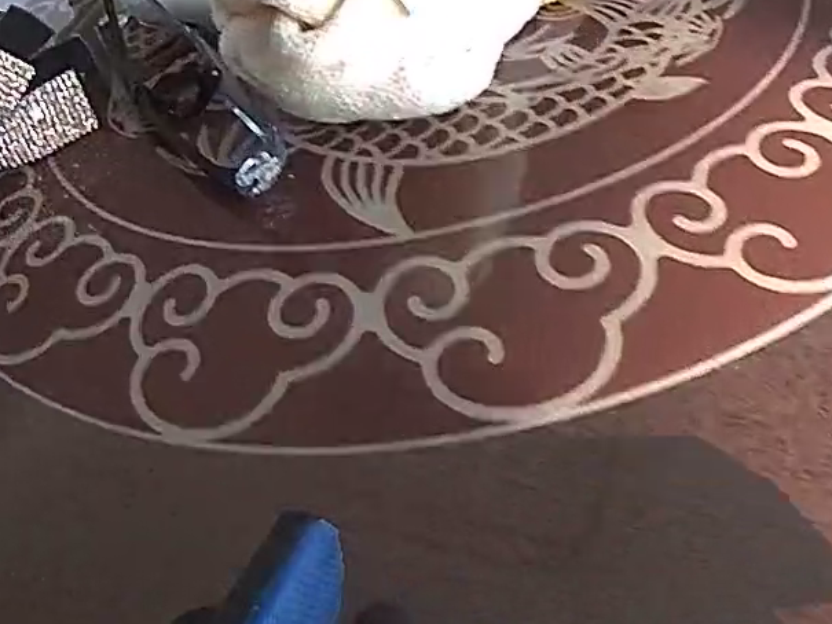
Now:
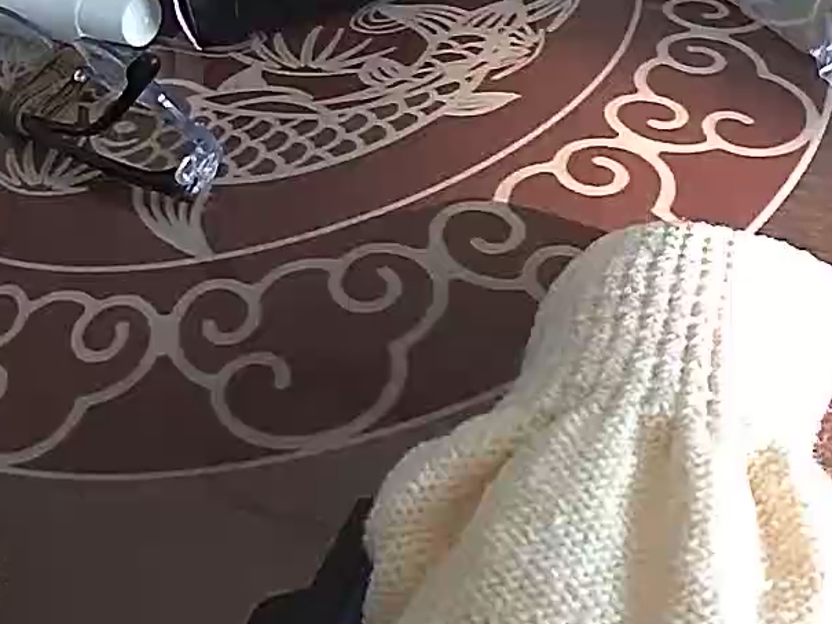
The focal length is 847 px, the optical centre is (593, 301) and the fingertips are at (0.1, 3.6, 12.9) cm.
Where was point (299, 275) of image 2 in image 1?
[504, 252]
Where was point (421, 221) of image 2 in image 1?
[623, 200]
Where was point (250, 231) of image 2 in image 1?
[449, 210]
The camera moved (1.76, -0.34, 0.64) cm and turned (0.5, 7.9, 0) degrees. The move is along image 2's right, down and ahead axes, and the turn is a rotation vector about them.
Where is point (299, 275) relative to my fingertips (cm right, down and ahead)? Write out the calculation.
In image 1: (504, 252)
Lens distortion: too large to triangulate
Depth ≈ 16.7 cm
Right of the camera ≈ -6.1 cm
Down from the camera ≈ -0.5 cm
Offset = (right, down, depth) - fingertips = (-6.1, -0.5, 16.7) - (0.1, 3.6, 12.9) = (-6.2, -4.1, 3.8) cm
Between the fingers? no
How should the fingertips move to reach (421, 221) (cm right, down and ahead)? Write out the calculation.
In image 1: (623, 200)
Lens distortion: small
With the camera's turn undone = (623, 200) rotated by (-0.5, -7.9, 0) degrees = (506, 207)
Parallax in x = 506 - 421 = 85 px
Pixels from centre = 506 - 593 = -87 px
Depth = (focal length × move right - pixels from centre × move ahead) / parallax = (847 × 1.76 - (-87) × 0.64) / 85 = (1490.72 - (-55.68)) / 85 = 1546.4 / 85 = 18.2 cm
Right of the camera = (x - centre x) × depth / focal length = (421 - 593) × 18.2 / 847 = -3.7 cm
Down from the camera = (y - centre y) × depth / focal length = (221 - 301) × 18.2 / 847 = -1.7 cm
Offset = (right, down, depth) - fingertips = (-3.7, -1.7, 18.2) - (0.1, 3.6, 12.9) = (-3.8, -5.3, 5.3) cm
Between the fingers? no
